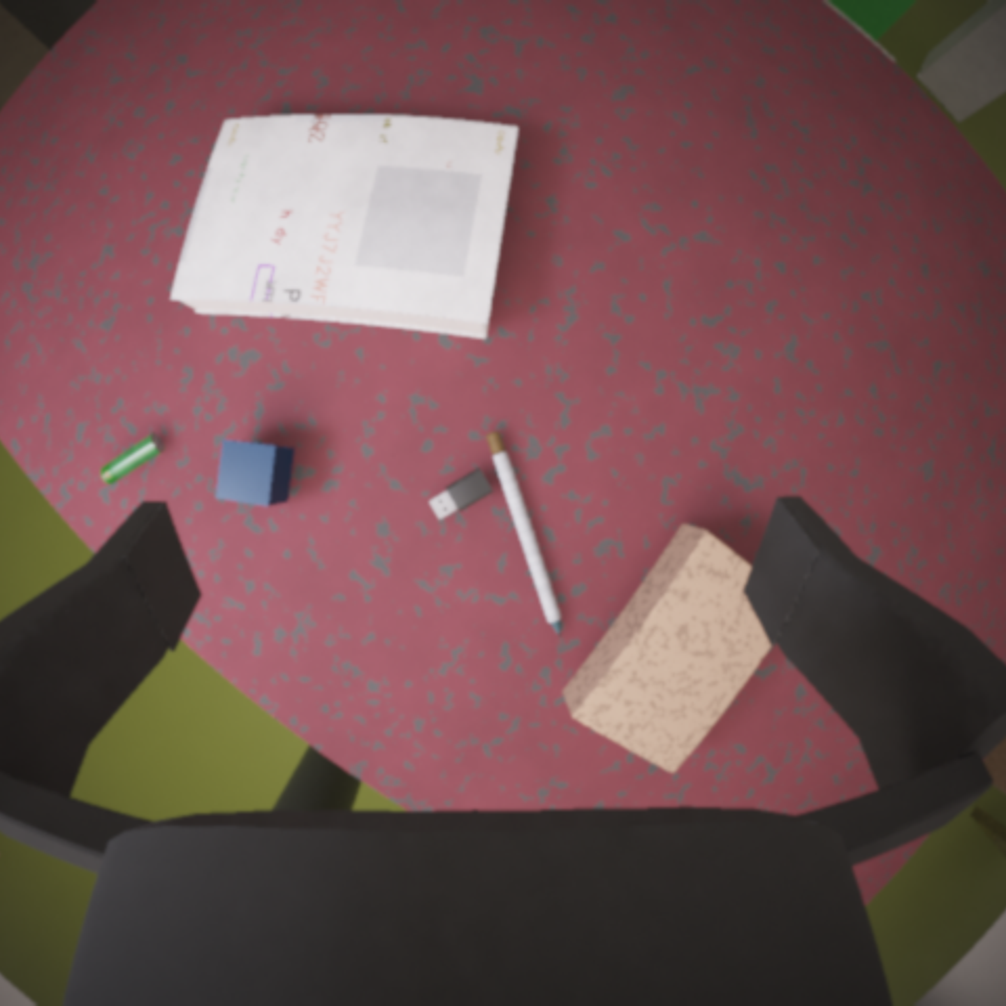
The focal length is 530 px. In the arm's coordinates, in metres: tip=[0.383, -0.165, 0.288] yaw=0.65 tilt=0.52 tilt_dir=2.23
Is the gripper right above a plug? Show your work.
Plug: pixel (462, 493)
Going straight down, the gripper lands at: (473, 491)
Error right in the picture ≈ -0.006 m
Error up in the picture ≈ -0.002 m
Picture right, in the arm's axes = (cos(yaw), sin(yaw)) = (cos(0.65), sin(0.65)) = (0.796, 0.605)
Picture up, in the arm's axes = (-sin(yaw), cos(yaw)) = (-0.605, 0.796)
Move = error right * picture right + error up * picture up = -0.006 * (0.796, 0.605) + (-0.002) * (-0.605, 0.796) = (-0.004, -0.005) m
Target = tip + move = (0.383, -0.165) + (-0.004, -0.005) = (0.379, -0.170) m
Distance to move = sqrt((-0.004)^2 + (-0.005)^2) = 0.006 m
Lined up (within 0.02 m)? 0.006 < 0.02, so yes
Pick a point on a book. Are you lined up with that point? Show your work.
Book: pixel (351, 221)
Going straight down, the gripper lands at: (473, 491)
Error right in the picture ≈ -0.068 m
Error up in the picture ≈ 0.156 m
Picture right, in the arm's axes = (cos(yaw), sin(yaw)) = (cos(0.65), sin(0.65)) = (0.796, 0.605)
Picture up, in the arm's axes = (-sin(yaw), cos(yaw)) = (-0.605, 0.796)
Move = error right * picture right + error up * picture up = -0.068 * (0.796, 0.605) + 0.156 * (-0.605, 0.796) = (-0.149, 0.083) m
Target = tip + move = (0.383, -0.165) + (-0.149, 0.083) = (0.234, -0.082) m
Distance to move = sqrt((-0.149)^2 + 0.083^2) = 0.171 m
Lined up (within 0.02 m)? 0.171 >= 0.02, so no
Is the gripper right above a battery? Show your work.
Battery: pixel (133, 457)
Going straight down, the gripper lands at: (473, 491)
Error right in the picture ≈ -0.221 m
Error up in the picture ≈ 0.025 m
Picture right, in the arm's axes = (cos(yaw), sin(yaw)) = (cos(0.65), sin(0.65)) = (0.796, 0.605)
Picture up, in the arm's axes = (-sin(yaw), cos(yaw)) = (-0.605, 0.796)
Move = error right * picture right + error up * picture up = -0.221 * (0.796, 0.605) + 0.025 * (-0.605, 0.796) = (-0.191, -0.114) m
Target = tip + move = (0.383, -0.165) + (-0.191, -0.114) = (0.192, -0.279) m
Distance to move = sqrt((-0.191)^2 + (-0.114)^2) = 0.222 m
Lined up (within 0.02 m)? 0.222 >= 0.02, so no
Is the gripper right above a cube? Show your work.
Cube: pixel (254, 472)
Going straight down, the gripper lands at: (473, 491)
Error right in the picture ≈ -0.121 m
Error up in the picture ≈ 0.013 m
Picture right, in the arm's axes = (cos(yaw), sin(yaw)) = (cos(0.65), sin(0.65)) = (0.796, 0.605)
Picture up, in the arm's axes = (-sin(yaw), cos(yaw)) = (-0.605, 0.796)
Move = error right * picture right + error up * picture up = -0.121 * (0.796, 0.605) + 0.013 * (-0.605, 0.796) = (-0.104, -0.063) m
Target = tip + move = (0.383, -0.165) + (-0.104, -0.063) = (0.279, -0.228) m
Distance to move = sqrt((-0.104)^2 + (-0.063)^2) = 0.122 m
Lined up (within 0.02 m)? 0.122 >= 0.02, so no
